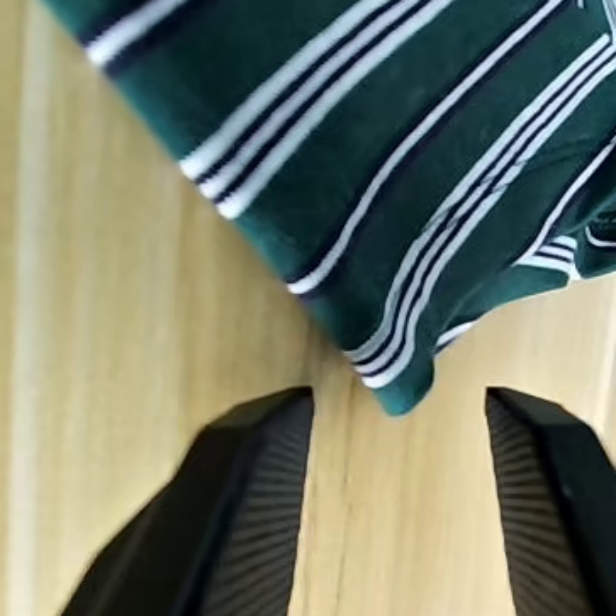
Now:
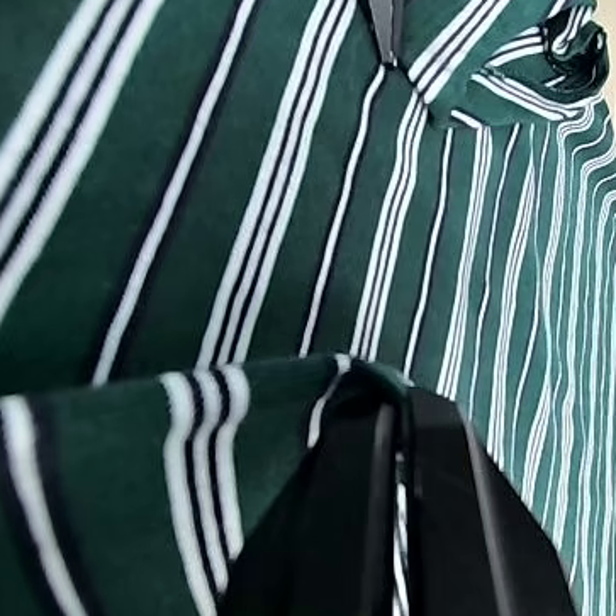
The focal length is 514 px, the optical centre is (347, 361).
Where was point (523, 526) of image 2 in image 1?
on the gripper
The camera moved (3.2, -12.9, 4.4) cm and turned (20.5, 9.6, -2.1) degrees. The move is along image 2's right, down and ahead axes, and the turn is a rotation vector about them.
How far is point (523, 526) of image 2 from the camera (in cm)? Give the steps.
Same point in image 1: it moves with the camera, so can't triangulate
Depth ~ 6.5 cm
